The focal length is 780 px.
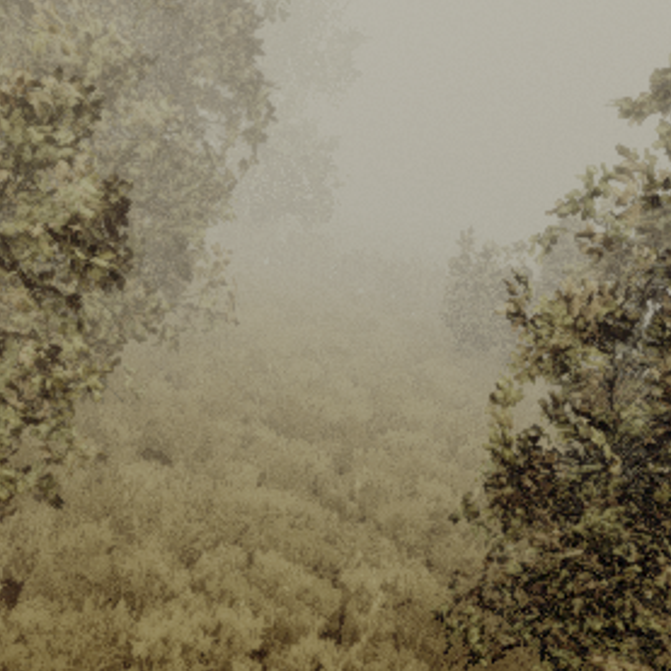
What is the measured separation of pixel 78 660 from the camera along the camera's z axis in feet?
15.6

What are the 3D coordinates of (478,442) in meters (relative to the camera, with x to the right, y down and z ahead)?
(2.06, 1.63, 11.42)

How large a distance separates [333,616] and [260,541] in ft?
3.57

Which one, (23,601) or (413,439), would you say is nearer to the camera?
(23,601)

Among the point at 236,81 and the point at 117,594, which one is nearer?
the point at 117,594

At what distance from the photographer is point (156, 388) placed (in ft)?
34.5

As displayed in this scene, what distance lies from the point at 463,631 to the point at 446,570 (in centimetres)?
269

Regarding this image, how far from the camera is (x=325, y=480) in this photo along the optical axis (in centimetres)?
929

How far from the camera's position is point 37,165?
4501mm

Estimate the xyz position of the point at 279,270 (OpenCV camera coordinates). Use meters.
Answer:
(-1.94, -2.01, 26.20)

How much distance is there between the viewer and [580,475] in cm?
471

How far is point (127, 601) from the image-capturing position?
5.93 metres

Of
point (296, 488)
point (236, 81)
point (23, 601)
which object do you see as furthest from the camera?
point (236, 81)

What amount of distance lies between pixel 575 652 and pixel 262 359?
937 cm

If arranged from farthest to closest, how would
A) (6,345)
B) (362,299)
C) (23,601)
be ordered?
1. (362,299)
2. (23,601)
3. (6,345)

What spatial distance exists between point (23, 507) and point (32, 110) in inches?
152

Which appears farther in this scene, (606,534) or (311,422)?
(311,422)

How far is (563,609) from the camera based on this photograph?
15.2 feet

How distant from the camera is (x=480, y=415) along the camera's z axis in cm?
1410

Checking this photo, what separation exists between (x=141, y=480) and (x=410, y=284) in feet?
68.1

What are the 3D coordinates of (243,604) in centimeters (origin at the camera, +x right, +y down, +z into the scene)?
(-71, 207, 567)

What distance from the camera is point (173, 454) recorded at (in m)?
9.22
